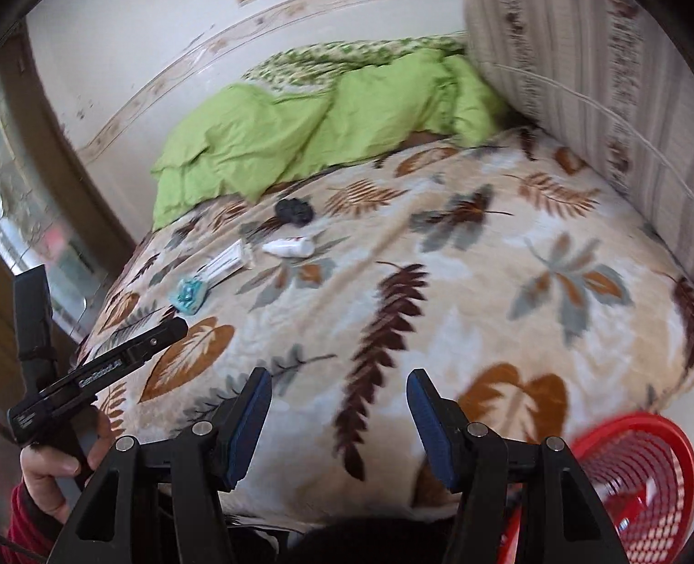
Q: How far from the teal packet at 189,296 is the white box at 227,262? A rough figure will do. Tell me briefly.
A: It comes to 8 cm.
Q: The spot at pixel 271,429 or the white box at 227,262, which one's closer? Tell me briefly.
A: The closer one is the spot at pixel 271,429.
Q: How far into the scene is the spot at pixel 221,146, counting from the camera? A rough figure will do. Tell me briefly.
A: I'd say 63 cm.
Q: What's the spatial distance between the white tube at 291,246 and the spot at pixel 221,146? A rough figure will do. Tell me briefly.
A: Close to 46 cm.
Q: Give an estimate of the distance between the spot at pixel 540,412 and the spot at pixel 273,79. A rough figure will do. Tell me briefly.
A: approx 90 cm
Q: Seen from the camera, which is farther off, the spot at pixel 273,79 or the teal packet at 189,296? Tell me briefly.
A: the spot at pixel 273,79
Q: Which is nearer to us in this shot, the white tube at 291,246 or the spot at pixel 540,412? Tell me briefly.
A: the spot at pixel 540,412
Q: Find the depth of the spot at pixel 305,129. A rough figure will do. Tell me briefly.
A: It's 61 cm away.
